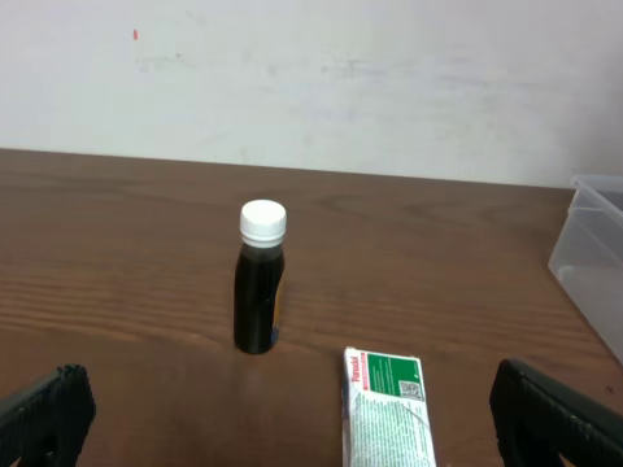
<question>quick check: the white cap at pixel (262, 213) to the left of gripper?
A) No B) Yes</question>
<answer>B) Yes</answer>
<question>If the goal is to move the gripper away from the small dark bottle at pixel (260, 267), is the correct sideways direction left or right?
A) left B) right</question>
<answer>B) right</answer>
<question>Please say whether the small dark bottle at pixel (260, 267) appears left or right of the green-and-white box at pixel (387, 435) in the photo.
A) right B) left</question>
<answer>B) left</answer>
